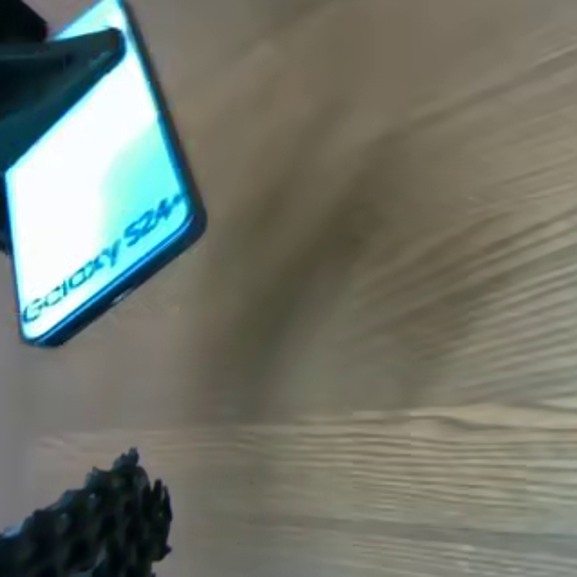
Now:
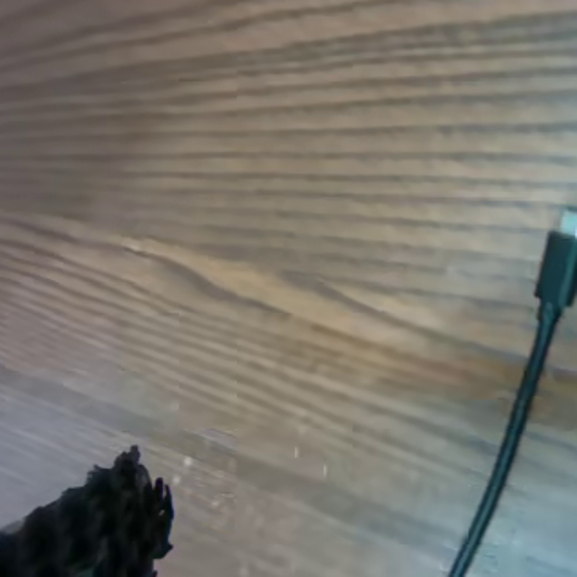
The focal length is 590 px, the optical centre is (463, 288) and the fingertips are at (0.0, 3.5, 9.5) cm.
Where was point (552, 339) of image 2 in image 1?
out of view
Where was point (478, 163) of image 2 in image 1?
out of view
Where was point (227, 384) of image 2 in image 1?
[484, 485]
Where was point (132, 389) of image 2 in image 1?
[422, 508]
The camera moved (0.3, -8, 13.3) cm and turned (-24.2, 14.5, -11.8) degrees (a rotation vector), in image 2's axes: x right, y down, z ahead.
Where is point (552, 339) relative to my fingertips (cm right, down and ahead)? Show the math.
In image 1: out of view, so can't triangulate
Depth by eye ≈ 17.8 cm
Right of the camera = (x − centre x) × depth / focal length = (552 − 463) × 17.8 / 590 = 2.7 cm
Down from the camera = (y − centre y) × depth / focal length = (339 − 288) × 17.8 / 590 = 1.5 cm
From the fingertips = (right, down, depth) − fingertips = (2.7, 1.5, 17.8) − (0.0, 3.5, 9.5) = (2.7, -2.0, 8.3) cm
If I closed now, would that point be between the fingertips? no
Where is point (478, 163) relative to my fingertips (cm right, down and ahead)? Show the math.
In image 1: out of view, so can't triangulate
Depth by eye ≈ 18.2 cm
Right of the camera = (x − centre x) × depth / focal length = (478 − 463) × 18.2 / 590 = 0.5 cm
Down from the camera = (y − centre y) × depth / focal length = (163 − 288) × 18.2 / 590 = -3.9 cm
From the fingertips = (right, down, depth) − fingertips = (0.5, -3.9, 18.2) − (0.0, 3.5, 9.5) = (0.5, -7.4, 8.7) cm
If I closed now, would that point be between the fingertips? no
